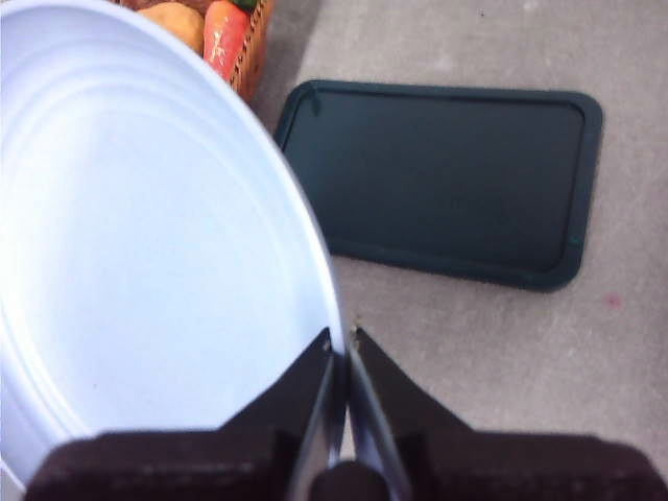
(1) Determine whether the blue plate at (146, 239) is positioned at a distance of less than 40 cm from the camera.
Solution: Yes
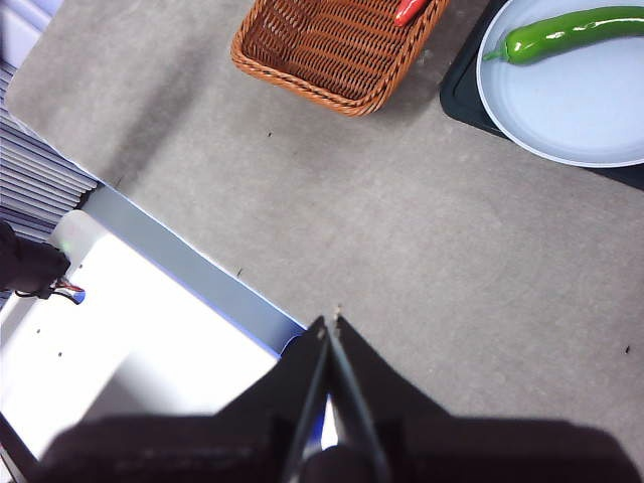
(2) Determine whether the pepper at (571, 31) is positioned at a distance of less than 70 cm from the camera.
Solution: Yes
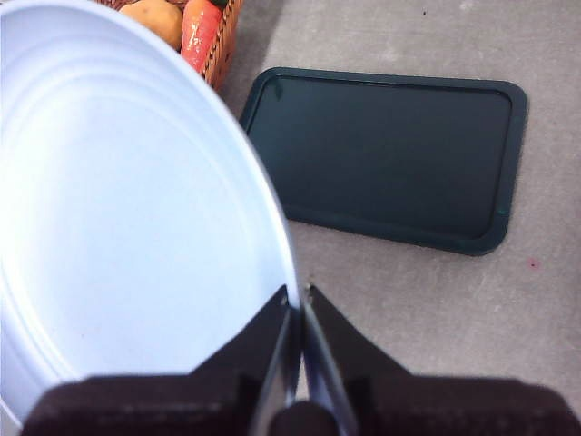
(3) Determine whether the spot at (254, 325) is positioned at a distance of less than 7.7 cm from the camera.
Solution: No
